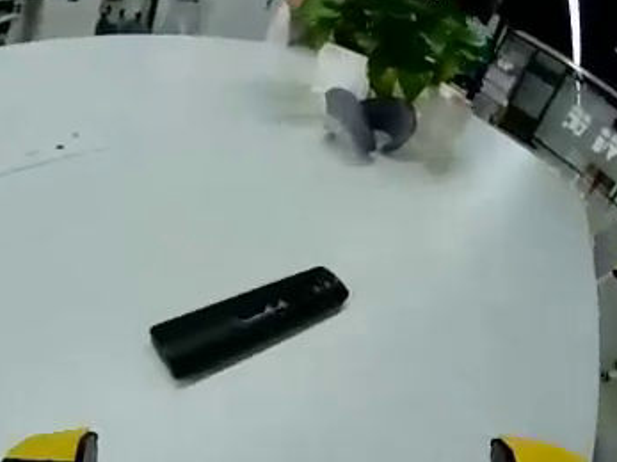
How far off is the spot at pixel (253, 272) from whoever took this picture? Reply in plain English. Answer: Estimated at 29.0 centimeters.
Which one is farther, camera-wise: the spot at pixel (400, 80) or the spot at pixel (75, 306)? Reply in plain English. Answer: The spot at pixel (400, 80) is the more distant one.
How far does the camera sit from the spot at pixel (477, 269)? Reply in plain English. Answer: 41.6 centimeters.
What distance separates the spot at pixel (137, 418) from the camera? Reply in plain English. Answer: The camera is 16.9 centimeters from the spot at pixel (137, 418).
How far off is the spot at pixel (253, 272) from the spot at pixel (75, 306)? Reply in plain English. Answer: 13.7 centimeters or so.
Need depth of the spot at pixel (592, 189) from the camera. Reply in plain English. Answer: I'd say 485.8 centimeters.
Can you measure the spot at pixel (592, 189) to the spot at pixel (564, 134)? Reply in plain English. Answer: The distance is about 101.8 centimeters.
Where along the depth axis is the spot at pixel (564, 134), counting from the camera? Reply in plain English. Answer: Its depth is about 503.5 centimeters.
